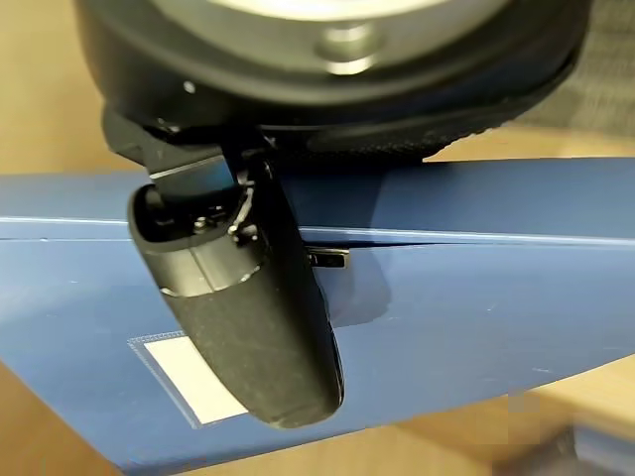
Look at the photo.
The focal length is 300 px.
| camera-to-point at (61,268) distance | 9.7 centimetres. |
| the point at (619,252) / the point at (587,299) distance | 2.1 centimetres. |
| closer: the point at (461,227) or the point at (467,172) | The point at (461,227). |
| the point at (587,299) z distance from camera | 10.7 centimetres. |
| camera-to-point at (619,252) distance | 9.5 centimetres. |
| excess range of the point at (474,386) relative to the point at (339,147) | 7.8 centimetres. |
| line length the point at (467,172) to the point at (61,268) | 14.5 centimetres. |
